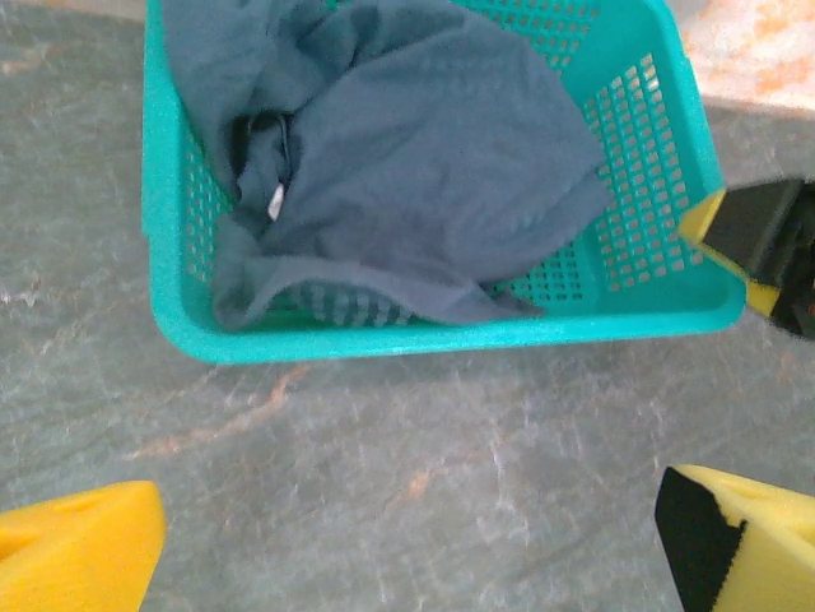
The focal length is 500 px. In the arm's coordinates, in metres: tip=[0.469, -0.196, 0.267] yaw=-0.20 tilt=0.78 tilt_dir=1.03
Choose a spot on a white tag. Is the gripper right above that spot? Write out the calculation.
White tag: at (275, 204)
Going straight down, the gripper lands at: (292, 461)
Error right in the image ≈ -0.022 m
Error up in the image ≈ 0.159 m
Image right, in the arm's axes = (cos(yaw), sin(yaw)) = (cos(-0.20), sin(-0.20)) = (0.980, -0.199)
Image up, in the arm's axes = (-sin(yaw), cos(yaw)) = (0.199, 0.980)
Move = error right × image right + error up × image up = -0.022 × (0.980, -0.199) + 0.159 × (0.199, 0.980) = (0.010, 0.160) m
Goal = tip + move = (0.469, -0.196) + (0.010, 0.160) = (0.479, -0.036) m
Distance to move = √(0.010² + 0.160²) = 0.160 m
Lined up (within 0.02 m)? 0.160 ≥ 0.02, so no
